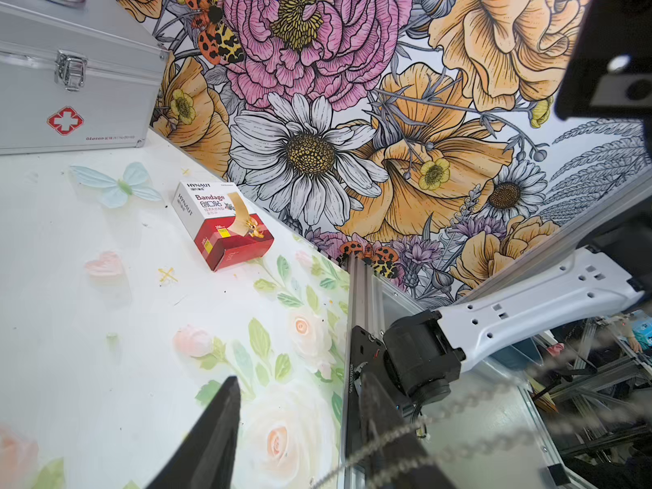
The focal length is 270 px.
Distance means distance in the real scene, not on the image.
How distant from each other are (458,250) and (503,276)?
11.3 centimetres

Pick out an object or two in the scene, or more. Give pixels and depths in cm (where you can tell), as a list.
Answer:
- red bandage box (223, 224): 39.4 cm
- chain (470, 402)

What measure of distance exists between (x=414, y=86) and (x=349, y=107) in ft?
0.387

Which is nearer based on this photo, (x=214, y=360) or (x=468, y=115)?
(x=214, y=360)

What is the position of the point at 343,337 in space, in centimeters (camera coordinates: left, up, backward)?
(-2.7, -14.7, -47.2)

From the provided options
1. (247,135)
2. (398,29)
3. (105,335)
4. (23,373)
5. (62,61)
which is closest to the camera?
(23,373)

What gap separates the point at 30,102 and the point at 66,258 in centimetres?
18.0

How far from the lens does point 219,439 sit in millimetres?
67

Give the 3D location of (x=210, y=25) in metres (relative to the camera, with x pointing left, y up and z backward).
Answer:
(0.213, 0.379, -0.479)

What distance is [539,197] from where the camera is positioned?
57.4 centimetres

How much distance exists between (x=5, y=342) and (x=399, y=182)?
60.0 centimetres

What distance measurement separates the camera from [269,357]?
358 millimetres

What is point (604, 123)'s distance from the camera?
0.500 metres

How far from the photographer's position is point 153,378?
0.856ft

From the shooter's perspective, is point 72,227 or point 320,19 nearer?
point 72,227

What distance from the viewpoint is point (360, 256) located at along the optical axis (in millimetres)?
689

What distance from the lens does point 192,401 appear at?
270 millimetres

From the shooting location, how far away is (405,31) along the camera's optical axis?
0.462 metres
